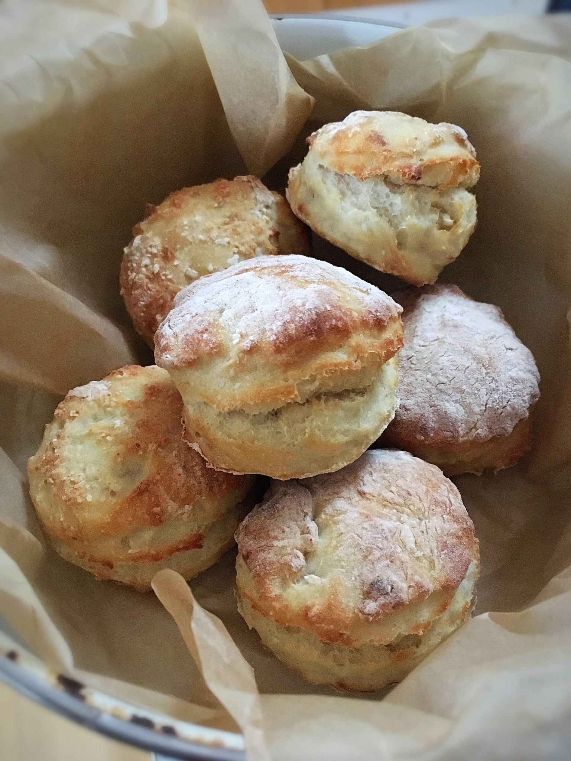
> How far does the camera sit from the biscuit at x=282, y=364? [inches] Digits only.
10.3
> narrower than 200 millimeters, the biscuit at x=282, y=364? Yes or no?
yes
